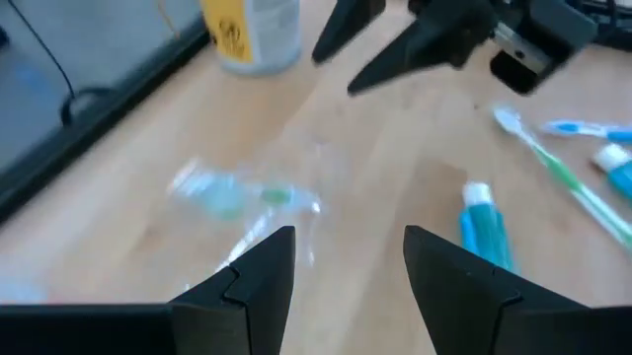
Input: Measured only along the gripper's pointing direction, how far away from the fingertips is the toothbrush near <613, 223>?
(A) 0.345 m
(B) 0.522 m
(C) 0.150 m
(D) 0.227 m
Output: C
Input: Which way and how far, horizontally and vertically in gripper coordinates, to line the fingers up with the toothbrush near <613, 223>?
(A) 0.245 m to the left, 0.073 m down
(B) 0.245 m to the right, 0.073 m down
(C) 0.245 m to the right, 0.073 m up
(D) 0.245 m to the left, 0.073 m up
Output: B
